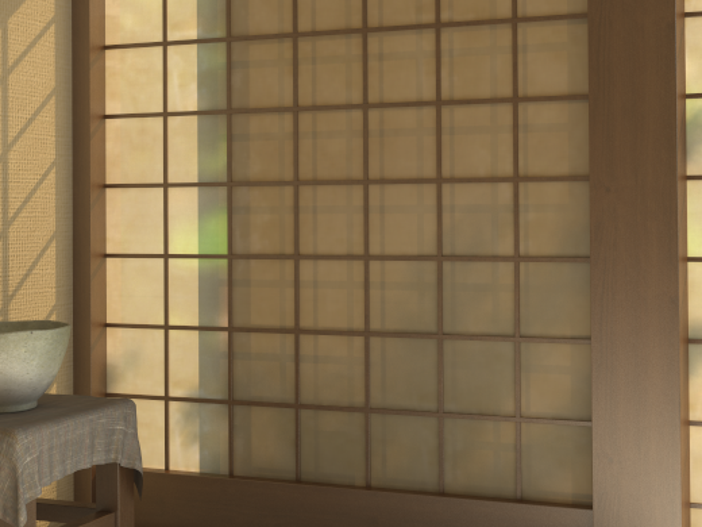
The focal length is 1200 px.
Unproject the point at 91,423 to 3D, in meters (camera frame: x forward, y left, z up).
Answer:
(3.29, 0.70, -0.43)

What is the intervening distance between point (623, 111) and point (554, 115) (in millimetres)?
249

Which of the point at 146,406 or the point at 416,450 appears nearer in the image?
the point at 416,450

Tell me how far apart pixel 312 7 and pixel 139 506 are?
1834 millimetres

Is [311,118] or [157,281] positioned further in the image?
[157,281]

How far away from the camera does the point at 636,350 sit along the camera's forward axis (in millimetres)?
3519

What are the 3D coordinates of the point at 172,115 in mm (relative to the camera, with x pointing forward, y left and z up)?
(4211, 629, 521)

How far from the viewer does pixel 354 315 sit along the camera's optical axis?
3.98 metres

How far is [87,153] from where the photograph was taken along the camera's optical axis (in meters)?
4.26

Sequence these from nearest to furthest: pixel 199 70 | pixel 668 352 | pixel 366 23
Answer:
1. pixel 668 352
2. pixel 366 23
3. pixel 199 70

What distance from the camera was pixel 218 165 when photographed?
4.15 meters

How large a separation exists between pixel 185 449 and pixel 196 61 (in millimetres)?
1355

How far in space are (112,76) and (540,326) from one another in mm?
1787

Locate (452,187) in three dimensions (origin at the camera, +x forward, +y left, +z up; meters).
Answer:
(3.82, -0.33, 0.24)

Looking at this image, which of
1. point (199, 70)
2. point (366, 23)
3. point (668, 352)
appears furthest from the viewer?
point (199, 70)

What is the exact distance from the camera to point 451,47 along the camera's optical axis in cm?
380

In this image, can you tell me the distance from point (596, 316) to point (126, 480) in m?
1.45

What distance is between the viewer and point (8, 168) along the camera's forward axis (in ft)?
13.0

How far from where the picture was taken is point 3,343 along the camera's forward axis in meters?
3.19

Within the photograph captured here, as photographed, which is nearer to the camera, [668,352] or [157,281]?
[668,352]

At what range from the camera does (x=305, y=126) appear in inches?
158

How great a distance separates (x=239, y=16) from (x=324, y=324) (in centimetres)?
110

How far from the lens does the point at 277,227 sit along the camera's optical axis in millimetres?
4073
